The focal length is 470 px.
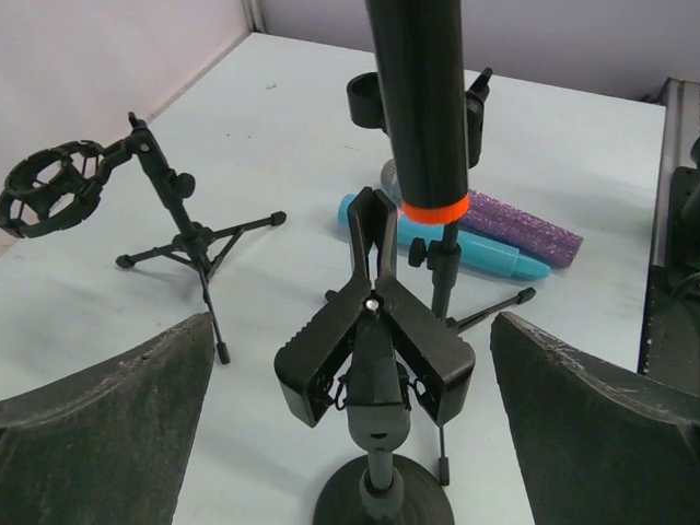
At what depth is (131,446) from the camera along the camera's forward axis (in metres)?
0.10

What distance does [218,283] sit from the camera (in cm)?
52.4

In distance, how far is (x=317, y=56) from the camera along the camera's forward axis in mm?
812

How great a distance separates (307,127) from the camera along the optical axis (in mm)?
689

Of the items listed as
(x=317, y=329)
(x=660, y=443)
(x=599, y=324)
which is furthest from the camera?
(x=599, y=324)

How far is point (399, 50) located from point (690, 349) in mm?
433

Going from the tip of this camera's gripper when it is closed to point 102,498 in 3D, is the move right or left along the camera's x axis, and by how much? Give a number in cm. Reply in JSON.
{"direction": "left", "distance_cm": 4.5}

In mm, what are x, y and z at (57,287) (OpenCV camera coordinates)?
(-333, 28, 537)

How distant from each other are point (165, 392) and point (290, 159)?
56.5 cm

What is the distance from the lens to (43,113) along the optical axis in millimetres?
600

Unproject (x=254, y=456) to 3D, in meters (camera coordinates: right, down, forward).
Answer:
(-0.083, 0.168, 0.407)

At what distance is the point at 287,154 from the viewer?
0.65m

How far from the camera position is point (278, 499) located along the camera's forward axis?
1.261ft

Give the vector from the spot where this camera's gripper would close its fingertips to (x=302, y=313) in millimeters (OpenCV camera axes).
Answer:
(-50, 34, 345)

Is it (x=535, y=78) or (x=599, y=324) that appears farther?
(x=535, y=78)

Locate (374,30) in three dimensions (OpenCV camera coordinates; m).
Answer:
(0.009, -0.086, 0.174)

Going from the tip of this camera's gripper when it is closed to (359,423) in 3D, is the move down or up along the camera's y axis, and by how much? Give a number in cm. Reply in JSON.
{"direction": "down", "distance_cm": 2.4}

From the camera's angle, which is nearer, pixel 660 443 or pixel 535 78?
pixel 660 443

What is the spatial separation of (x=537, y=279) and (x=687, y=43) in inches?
18.37

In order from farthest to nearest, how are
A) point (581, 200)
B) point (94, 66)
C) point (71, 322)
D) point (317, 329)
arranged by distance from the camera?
point (94, 66) > point (581, 200) > point (71, 322) > point (317, 329)

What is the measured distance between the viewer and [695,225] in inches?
19.32

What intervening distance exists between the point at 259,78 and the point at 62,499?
0.80 m

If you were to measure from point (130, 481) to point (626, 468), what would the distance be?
9.1 cm

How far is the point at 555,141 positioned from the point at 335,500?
528 millimetres

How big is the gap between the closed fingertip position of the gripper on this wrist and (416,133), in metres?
0.09

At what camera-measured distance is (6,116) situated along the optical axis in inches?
22.03

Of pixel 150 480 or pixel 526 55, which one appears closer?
pixel 150 480
